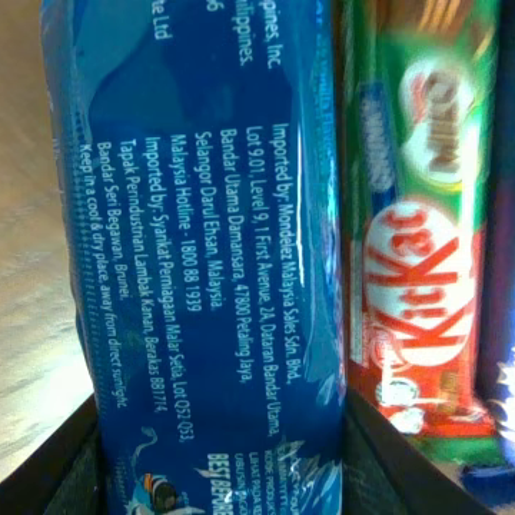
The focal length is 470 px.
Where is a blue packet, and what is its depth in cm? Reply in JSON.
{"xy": [190, 80], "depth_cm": 6.3}
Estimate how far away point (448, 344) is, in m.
0.113
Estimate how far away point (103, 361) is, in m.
0.070
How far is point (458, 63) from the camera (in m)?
0.092
